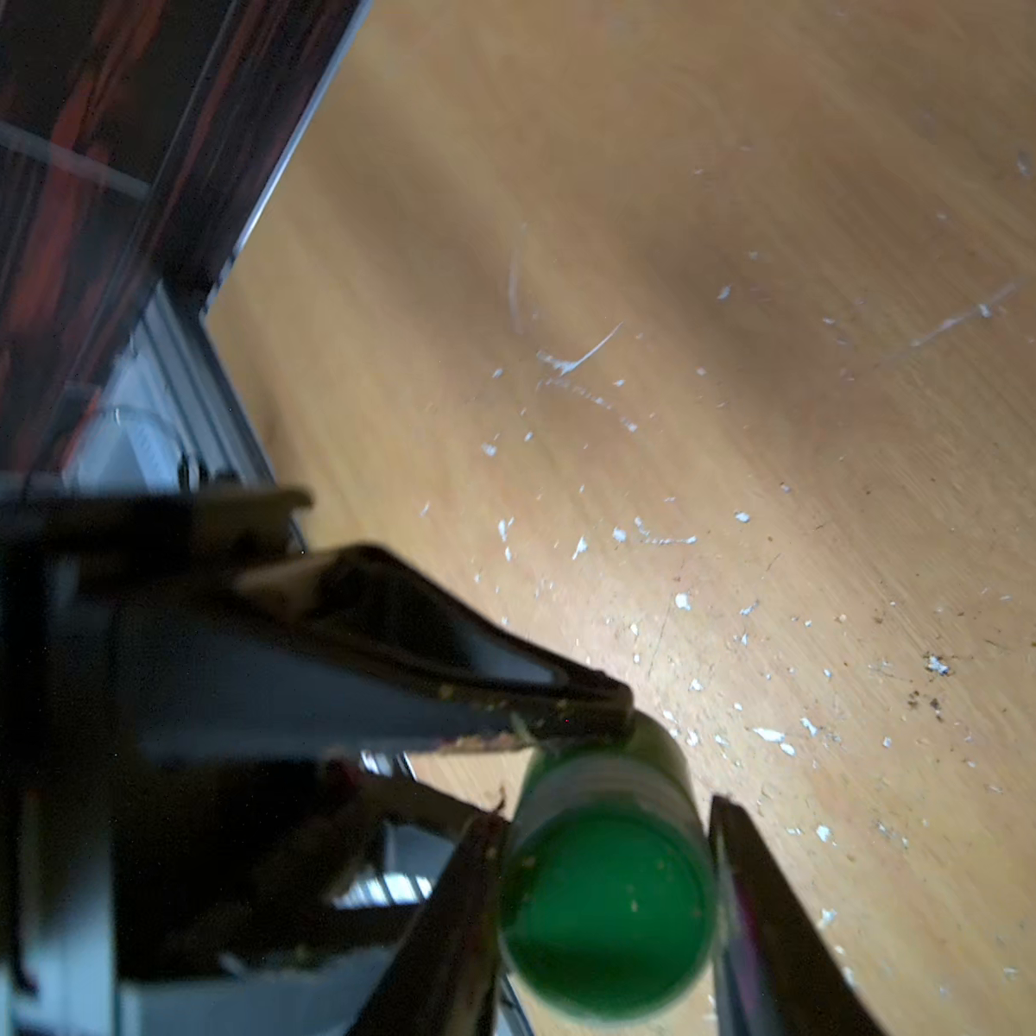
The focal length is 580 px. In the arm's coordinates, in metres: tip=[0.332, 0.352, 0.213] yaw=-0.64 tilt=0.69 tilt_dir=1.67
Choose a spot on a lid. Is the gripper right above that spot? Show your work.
Lid: at (653, 739)
Spot straight below the gripper: (591, 844)
Offset right in the image ≈ 0.006 m
Offset up in the image ≈ 0.015 m
Image right, in the arm's axes = (cos(yaw), sin(yaw)) = (cos(-0.64), sin(-0.64)) = (0.802, -0.597)
Image up, in the arm's axes = (-sin(yaw), cos(yaw)) = (0.597, 0.802)
Move = offset right × image right + offset up × image up = 0.006 × (0.802, -0.597) + 0.015 × (0.597, 0.802) = (0.014, 0.008) m
New position = tip + move = (0.332, 0.352) + (0.014, 0.008) = (0.346, 0.360) m
Distance to move = √(0.014² + 0.008²) = 0.016 m
Lined up (within 0.02 m)? 0.016 < 0.02, so yes
